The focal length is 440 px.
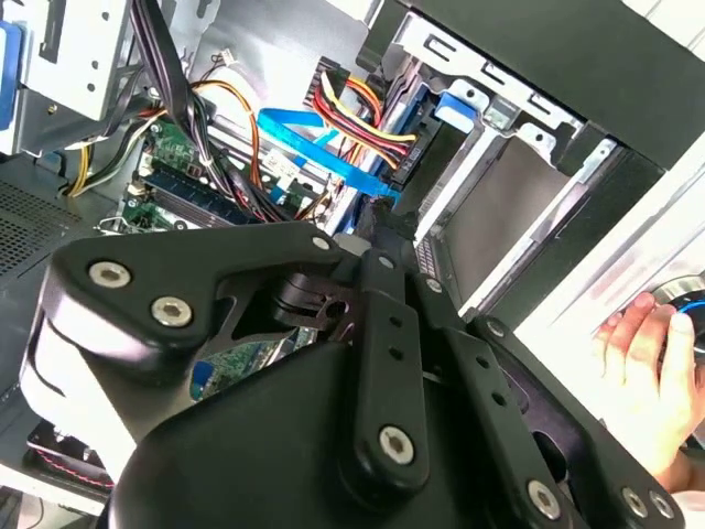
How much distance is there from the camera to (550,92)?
163 mm

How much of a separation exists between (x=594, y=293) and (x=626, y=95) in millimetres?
287

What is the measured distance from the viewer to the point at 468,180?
0.353m

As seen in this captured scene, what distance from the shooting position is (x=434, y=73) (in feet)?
0.594

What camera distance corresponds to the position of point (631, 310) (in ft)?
1.297

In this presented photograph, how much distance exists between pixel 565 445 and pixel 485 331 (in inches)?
1.30

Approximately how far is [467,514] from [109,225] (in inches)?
14.79

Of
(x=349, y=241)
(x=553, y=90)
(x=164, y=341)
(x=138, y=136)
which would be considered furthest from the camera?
(x=138, y=136)

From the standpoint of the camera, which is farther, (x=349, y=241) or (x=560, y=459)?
(x=349, y=241)

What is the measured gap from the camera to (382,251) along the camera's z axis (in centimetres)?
13.2

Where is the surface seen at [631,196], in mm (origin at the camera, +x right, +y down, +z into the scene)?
(116, -27, 178)

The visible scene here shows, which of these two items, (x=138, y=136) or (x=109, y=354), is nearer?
(x=109, y=354)

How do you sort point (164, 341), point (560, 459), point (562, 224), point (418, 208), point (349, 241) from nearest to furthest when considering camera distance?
point (164, 341), point (560, 459), point (349, 241), point (562, 224), point (418, 208)

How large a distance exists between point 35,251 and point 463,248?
0.986ft

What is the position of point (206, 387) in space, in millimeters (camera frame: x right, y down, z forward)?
(-150, 130, 453)

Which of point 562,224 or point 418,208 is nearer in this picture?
point 562,224

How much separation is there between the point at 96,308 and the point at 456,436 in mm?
64

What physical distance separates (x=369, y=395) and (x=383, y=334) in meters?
0.018

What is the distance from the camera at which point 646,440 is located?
420mm

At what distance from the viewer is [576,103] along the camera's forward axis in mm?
164

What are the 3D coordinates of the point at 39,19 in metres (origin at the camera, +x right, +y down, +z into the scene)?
(-0.124, -0.097, 0.172)

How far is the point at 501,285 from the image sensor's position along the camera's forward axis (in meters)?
0.209

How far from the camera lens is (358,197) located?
21.6cm
